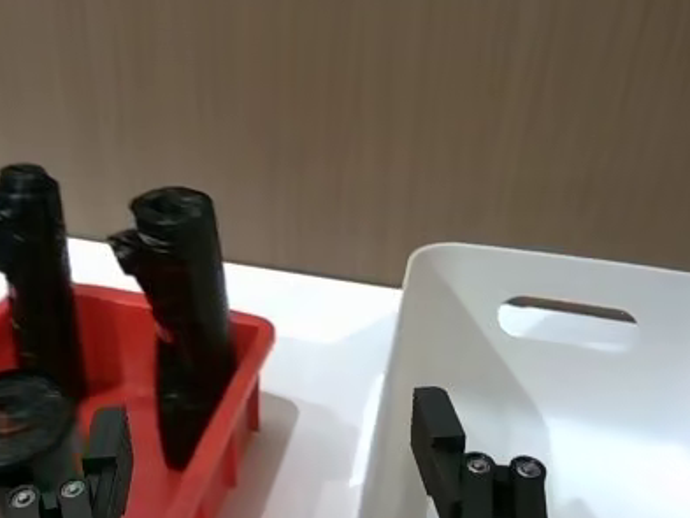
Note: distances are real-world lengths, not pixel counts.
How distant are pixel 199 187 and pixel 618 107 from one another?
0.337 meters

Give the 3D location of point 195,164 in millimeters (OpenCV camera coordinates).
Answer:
(-130, -83, 589)

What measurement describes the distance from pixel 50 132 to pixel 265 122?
20.9cm

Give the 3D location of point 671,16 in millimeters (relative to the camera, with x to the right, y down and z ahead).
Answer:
(216, -162, 476)

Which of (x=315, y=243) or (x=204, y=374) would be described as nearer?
(x=204, y=374)

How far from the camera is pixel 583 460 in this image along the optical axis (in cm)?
44.5

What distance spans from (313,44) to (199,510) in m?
0.344

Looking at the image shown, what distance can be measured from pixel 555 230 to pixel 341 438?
24.2 centimetres

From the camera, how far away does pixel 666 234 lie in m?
0.550

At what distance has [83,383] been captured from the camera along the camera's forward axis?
1.454 feet

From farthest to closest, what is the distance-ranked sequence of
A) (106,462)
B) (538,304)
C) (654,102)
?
(538,304) → (654,102) → (106,462)

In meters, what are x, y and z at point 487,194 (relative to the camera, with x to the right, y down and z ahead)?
(0.110, -0.052, 0.558)

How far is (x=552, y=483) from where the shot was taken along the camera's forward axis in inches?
16.90

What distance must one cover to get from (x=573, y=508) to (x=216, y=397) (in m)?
0.208

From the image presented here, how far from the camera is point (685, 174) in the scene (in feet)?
1.723

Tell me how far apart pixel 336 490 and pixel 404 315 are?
113 mm

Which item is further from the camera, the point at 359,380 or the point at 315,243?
the point at 315,243

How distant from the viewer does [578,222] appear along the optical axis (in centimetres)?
55.7

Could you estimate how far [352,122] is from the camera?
1.799 ft

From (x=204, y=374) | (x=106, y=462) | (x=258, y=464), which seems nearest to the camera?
(x=106, y=462)

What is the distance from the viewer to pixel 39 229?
1.235ft

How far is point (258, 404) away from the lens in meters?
0.470
